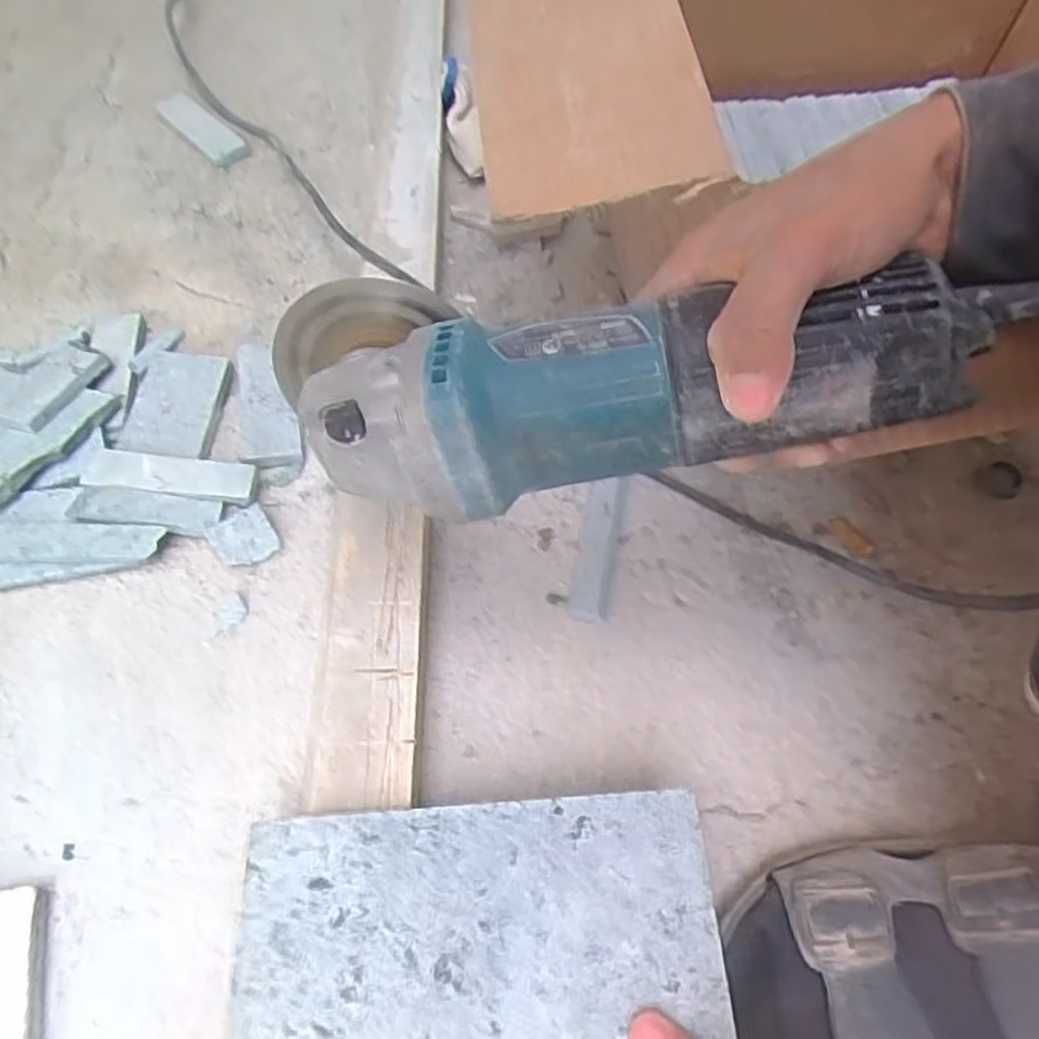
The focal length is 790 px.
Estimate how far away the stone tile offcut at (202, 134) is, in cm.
67.8
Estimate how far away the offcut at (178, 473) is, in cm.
47.8
